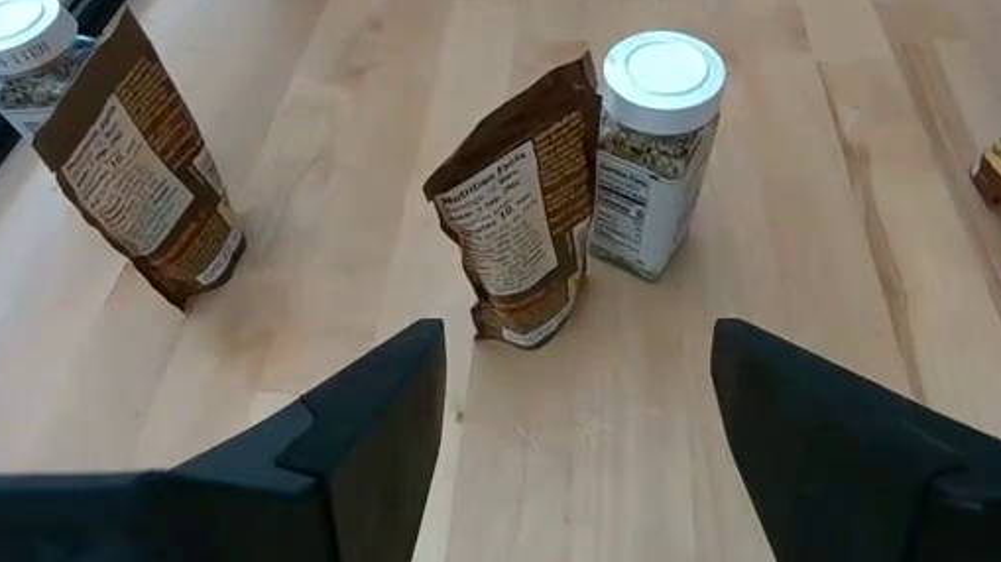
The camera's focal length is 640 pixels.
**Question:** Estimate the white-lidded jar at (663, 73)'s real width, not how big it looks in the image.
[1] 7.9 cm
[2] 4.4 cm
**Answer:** 2

